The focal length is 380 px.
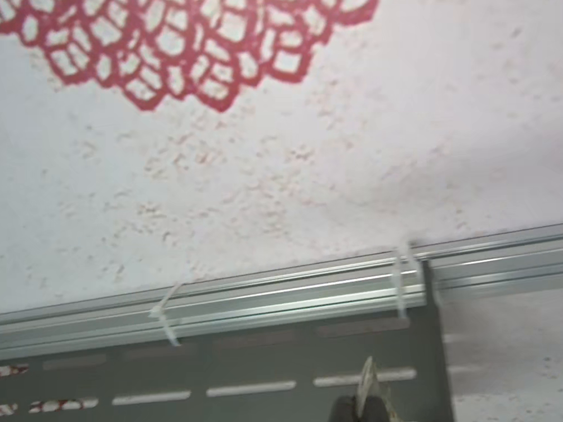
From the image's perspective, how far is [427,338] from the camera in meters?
0.251

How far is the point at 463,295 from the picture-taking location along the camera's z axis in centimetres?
25.7

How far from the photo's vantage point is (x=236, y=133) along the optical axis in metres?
0.284

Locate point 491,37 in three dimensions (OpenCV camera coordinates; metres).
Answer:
(0.127, -0.099, 0.205)

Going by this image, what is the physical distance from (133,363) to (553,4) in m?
0.401

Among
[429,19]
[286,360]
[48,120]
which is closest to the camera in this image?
[429,19]

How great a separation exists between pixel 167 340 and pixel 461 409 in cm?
27.7

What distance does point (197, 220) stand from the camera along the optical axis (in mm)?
327

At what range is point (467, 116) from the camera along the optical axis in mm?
227

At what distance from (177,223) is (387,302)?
182mm

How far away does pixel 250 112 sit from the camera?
274mm

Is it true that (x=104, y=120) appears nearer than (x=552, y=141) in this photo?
No

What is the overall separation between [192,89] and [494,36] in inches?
7.98

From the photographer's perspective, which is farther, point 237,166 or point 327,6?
point 237,166

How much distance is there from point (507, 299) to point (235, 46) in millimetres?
269

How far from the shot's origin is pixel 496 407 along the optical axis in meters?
0.320

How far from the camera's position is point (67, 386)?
37.6 cm

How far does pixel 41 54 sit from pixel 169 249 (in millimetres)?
159

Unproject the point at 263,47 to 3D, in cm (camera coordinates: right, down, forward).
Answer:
(-1.0, -10.0, 25.2)

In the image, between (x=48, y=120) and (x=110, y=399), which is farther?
(x=110, y=399)

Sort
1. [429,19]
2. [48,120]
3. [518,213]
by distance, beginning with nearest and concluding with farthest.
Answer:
[429,19] → [518,213] → [48,120]

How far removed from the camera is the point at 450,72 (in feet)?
0.721

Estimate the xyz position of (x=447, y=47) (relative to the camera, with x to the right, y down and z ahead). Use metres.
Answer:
(0.103, -0.095, 0.215)
